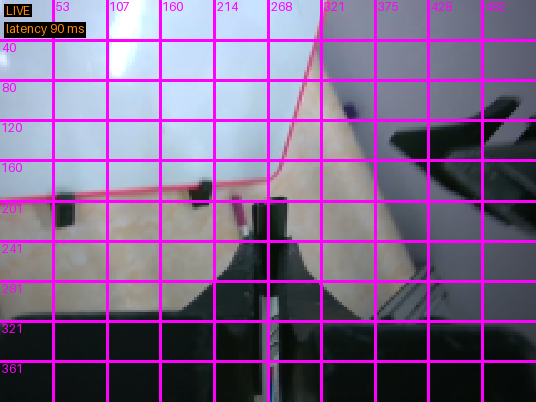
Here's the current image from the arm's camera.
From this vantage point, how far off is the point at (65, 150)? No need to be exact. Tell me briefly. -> Depth: 310 millimeters.
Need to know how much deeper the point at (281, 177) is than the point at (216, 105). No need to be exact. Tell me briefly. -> 169 millimeters farther.
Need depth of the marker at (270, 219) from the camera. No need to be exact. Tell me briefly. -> Roughly 134 millimeters from the viewpoint.
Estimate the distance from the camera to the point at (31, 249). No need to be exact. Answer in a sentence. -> I'd say 319 millimeters.
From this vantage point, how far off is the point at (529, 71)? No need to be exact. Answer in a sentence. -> I'd say 571 millimeters.
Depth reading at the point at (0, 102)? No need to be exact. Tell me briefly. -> Close to 266 millimeters.
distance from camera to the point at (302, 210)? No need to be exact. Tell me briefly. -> Close to 563 millimeters.
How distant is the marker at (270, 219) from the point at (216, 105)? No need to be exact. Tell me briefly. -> 282 millimeters
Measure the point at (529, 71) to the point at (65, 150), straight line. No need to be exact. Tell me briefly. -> Approximately 669 millimeters.
